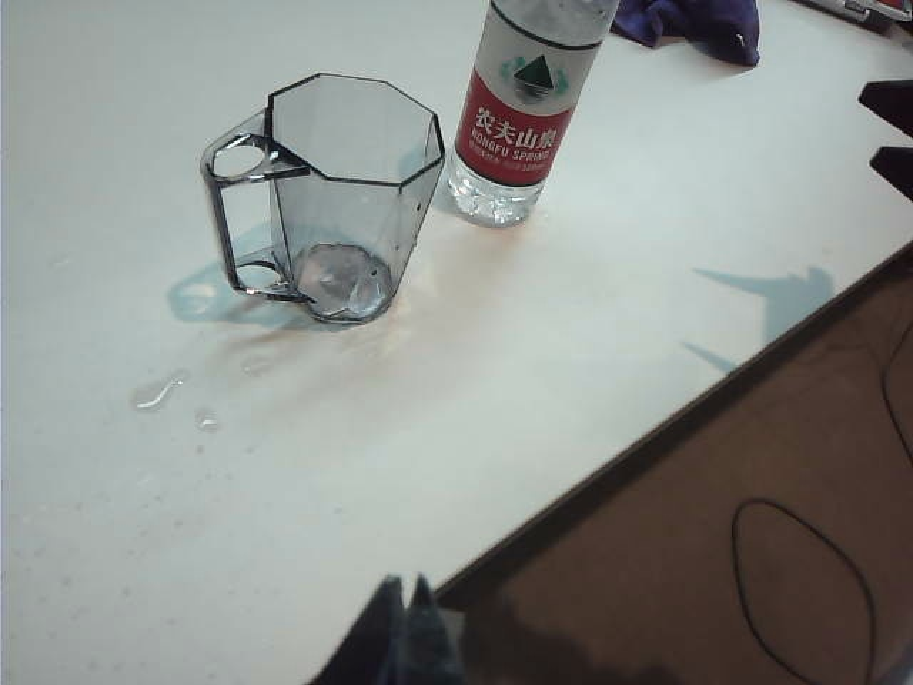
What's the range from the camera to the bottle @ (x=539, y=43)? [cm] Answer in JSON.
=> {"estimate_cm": 33.3}
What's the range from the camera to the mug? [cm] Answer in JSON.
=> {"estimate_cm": 34.4}
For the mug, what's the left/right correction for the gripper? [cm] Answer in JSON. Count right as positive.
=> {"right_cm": -5.6}
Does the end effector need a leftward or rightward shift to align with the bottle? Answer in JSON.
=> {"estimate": "right"}
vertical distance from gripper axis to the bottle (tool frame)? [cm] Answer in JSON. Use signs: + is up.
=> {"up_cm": 5.3}
